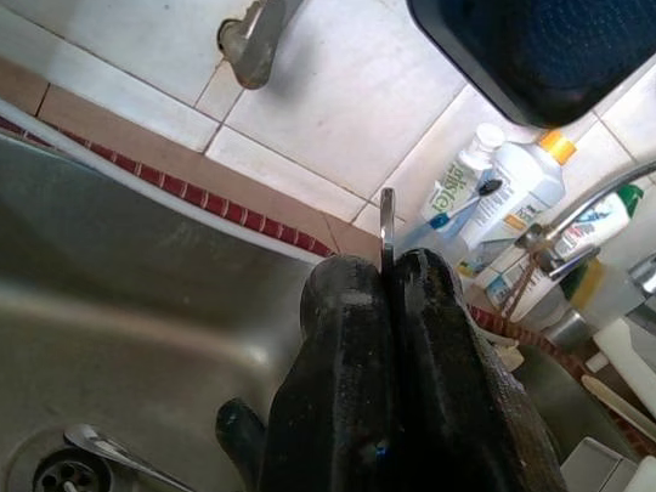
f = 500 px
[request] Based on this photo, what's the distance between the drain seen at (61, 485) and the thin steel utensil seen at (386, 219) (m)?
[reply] ~0.342 metres
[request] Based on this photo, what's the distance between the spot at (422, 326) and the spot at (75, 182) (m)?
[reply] ~0.340 metres
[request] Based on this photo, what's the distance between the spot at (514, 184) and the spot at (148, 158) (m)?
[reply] ~0.364 metres
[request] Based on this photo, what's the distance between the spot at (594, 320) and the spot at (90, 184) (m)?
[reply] ~0.692 metres
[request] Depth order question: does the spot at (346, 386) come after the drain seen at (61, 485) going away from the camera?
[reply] No
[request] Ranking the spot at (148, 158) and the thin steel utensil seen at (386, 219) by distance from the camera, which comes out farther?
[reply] The spot at (148, 158) is the more distant one.
